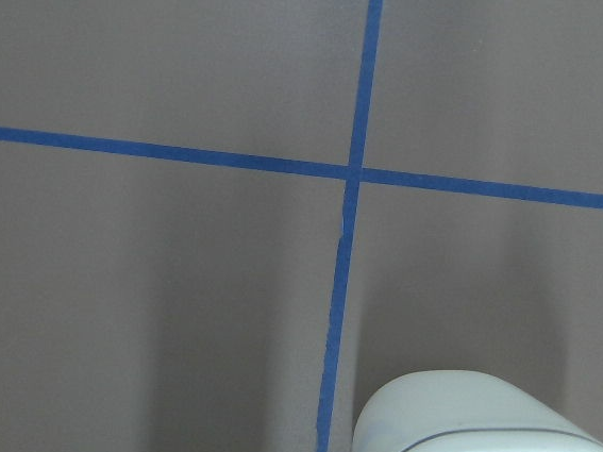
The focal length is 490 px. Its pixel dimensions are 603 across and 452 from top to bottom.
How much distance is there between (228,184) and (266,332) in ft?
0.362

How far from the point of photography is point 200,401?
14.00 inches

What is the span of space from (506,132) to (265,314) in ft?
0.706

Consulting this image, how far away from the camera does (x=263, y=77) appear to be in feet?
1.171

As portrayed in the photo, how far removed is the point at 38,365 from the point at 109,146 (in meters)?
0.169

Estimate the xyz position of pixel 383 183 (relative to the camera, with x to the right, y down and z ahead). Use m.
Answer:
(0.059, -0.030, 0.351)

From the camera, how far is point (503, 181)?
0.347 meters

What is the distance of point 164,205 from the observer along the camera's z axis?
0.359 meters

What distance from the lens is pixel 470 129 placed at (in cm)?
34.9

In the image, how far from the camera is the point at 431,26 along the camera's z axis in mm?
352

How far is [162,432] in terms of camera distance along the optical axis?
35.7 centimetres

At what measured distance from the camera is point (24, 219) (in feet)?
1.195

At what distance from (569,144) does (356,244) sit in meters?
0.165

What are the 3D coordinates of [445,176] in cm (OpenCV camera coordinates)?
(10.2, -3.6, 34.9)

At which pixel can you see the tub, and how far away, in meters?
(471,422), 0.228 meters
